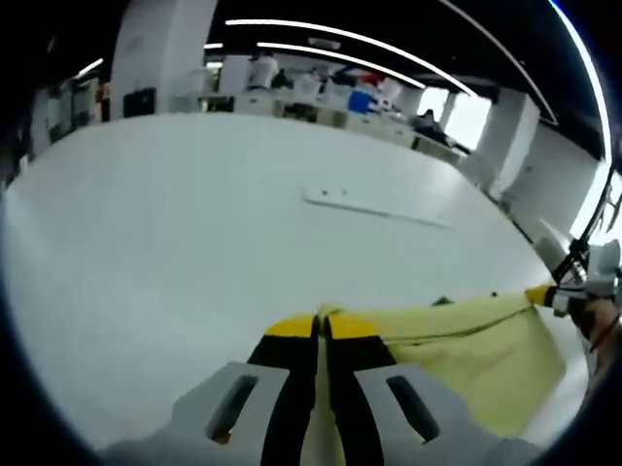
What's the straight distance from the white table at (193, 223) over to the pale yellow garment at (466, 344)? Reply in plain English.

The straight-line distance between the white table at (193, 223) and the pale yellow garment at (466, 344) is 311mm.

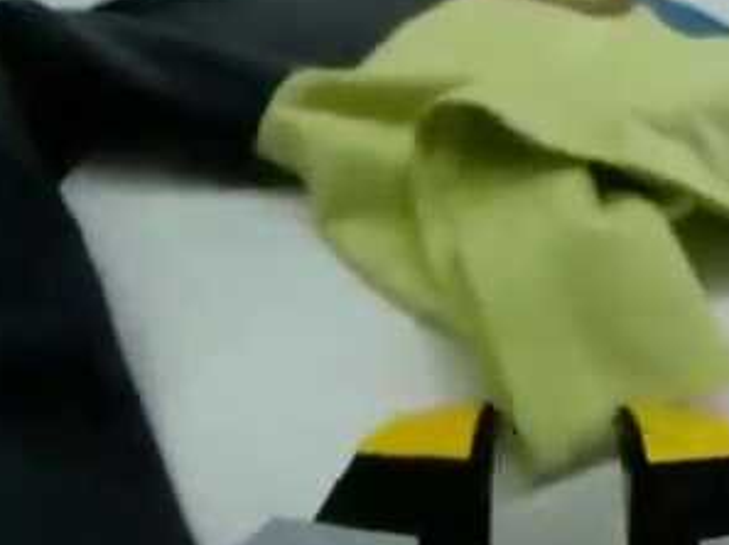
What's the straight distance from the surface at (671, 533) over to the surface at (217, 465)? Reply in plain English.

The straight-line distance between the surface at (671, 533) and the surface at (217, 465) is 95mm.

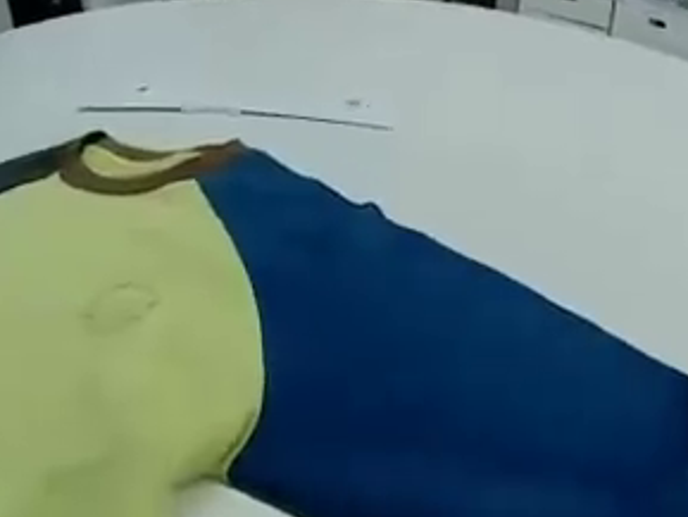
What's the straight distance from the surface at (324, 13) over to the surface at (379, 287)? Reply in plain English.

The straight-line distance between the surface at (324, 13) and the surface at (379, 287) is 611mm.

